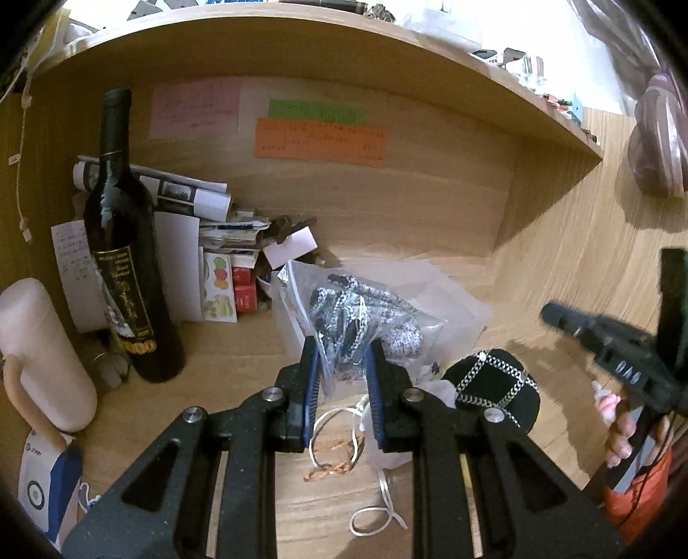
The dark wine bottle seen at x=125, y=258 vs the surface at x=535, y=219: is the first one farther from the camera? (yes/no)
no
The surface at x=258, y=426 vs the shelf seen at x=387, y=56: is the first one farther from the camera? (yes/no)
no
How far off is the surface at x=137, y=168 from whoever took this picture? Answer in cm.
20.2 centimeters
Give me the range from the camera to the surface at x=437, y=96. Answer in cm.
30.0 centimeters
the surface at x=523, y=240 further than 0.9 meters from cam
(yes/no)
no
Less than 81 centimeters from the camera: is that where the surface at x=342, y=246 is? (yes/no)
yes
